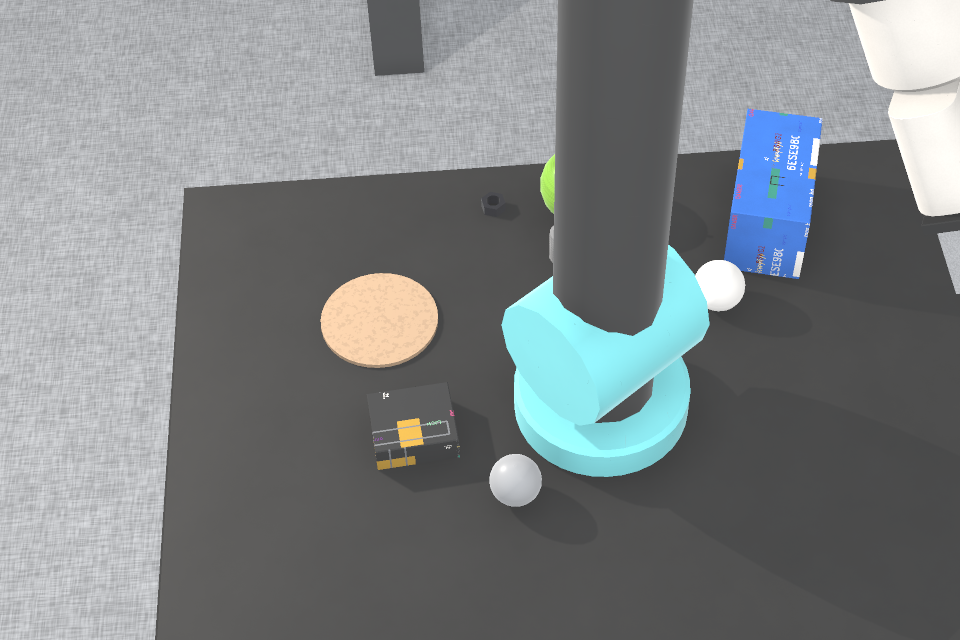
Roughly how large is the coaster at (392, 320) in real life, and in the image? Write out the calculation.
Actual size: about 9.7 cm
Edge pixels: (321, 320), (437, 320)
Size in pixels = 437 - 321 = 116 px
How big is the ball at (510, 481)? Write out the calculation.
Actual size: about 3.8 cm
Edge pixels: (492, 491), (538, 468)
Size in pixels = sqrt((538 - 492)^2 + (491 - 468)^2) = 51 px
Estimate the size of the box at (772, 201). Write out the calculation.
Actual size: about 14.2 cm
Edge pixels: (762, 273), (785, 113)
Size in pixels = sqrt((785 - 762)^2 + (273 - 113)^2) = 162 px
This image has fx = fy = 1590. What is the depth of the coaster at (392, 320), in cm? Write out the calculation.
Distance from the camera = focal length * actual size / size in pixels = 1590 * 9.7 / 116 = 133.0 cm
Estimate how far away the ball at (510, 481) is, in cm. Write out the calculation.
Distance from the camera = focal length * actual size / size in pixels = 1590 * 3.8 / 51 = 118.5 cm
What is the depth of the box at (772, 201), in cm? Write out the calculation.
Distance from the camera = focal length * actual size / size in pixels = 1590 * 14.2 / 162 = 139.4 cm
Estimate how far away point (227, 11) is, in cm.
284.5
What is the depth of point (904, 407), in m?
1.27
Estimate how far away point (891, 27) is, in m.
0.72
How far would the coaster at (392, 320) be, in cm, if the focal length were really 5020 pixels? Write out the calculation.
Distance from the camera = focal length * actual size / size in pixels = 5020 * 9.7 / 116 = 419.8 cm
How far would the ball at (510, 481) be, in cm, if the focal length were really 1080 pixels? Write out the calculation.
Distance from the camera = focal length * actual size / size in pixels = 1080 * 3.8 / 51 = 80.5 cm
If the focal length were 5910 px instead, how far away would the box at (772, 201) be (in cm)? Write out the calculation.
Distance from the camera = focal length * actual size / size in pixels = 5910 * 14.2 / 162 = 518.0 cm
